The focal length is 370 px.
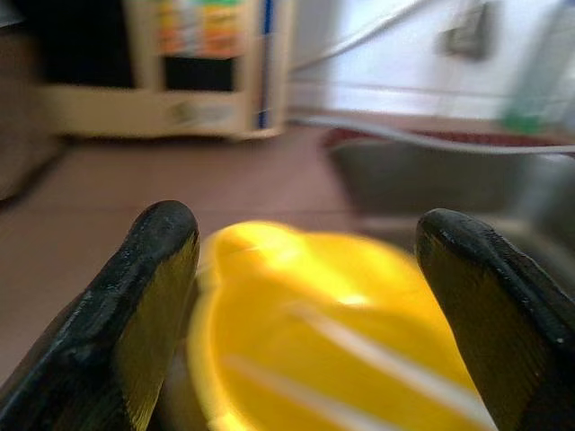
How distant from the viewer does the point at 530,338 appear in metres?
0.062

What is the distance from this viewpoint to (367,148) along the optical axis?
1.602ft

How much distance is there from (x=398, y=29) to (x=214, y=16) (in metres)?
0.302

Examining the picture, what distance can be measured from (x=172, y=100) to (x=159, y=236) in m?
0.287

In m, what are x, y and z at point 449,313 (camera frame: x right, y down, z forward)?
(0.038, 0.024, 0.087)

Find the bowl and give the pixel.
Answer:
(324, 333)

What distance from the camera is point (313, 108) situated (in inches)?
21.02

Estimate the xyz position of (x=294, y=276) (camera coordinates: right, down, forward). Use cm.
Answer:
(0.2, 3.3, 19.2)

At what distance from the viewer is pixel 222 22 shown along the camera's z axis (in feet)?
0.999

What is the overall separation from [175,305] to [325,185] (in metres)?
0.293

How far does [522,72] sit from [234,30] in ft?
1.496

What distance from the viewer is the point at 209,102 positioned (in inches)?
13.45

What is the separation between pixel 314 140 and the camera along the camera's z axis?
0.447 m

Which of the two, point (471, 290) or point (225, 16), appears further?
point (225, 16)

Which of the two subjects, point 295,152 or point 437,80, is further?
point 437,80

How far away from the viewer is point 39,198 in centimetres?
28.3

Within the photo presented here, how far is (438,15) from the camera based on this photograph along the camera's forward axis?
19.51 inches

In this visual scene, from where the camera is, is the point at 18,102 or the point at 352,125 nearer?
the point at 18,102
